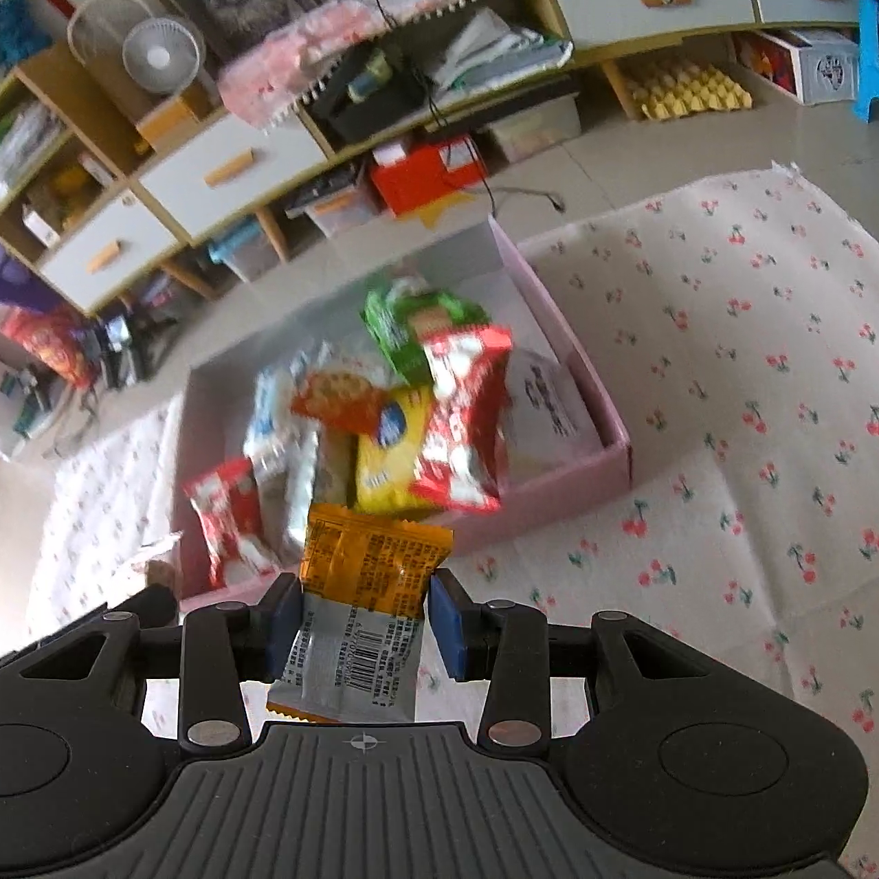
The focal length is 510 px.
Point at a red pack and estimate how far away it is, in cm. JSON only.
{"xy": [458, 458], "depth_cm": 21.0}
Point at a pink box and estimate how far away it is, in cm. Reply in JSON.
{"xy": [476, 262], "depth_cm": 33.0}
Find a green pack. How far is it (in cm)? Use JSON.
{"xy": [404, 313], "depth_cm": 26.5}
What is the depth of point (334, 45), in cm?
69.7
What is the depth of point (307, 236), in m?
1.152
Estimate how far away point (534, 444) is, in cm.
21.6
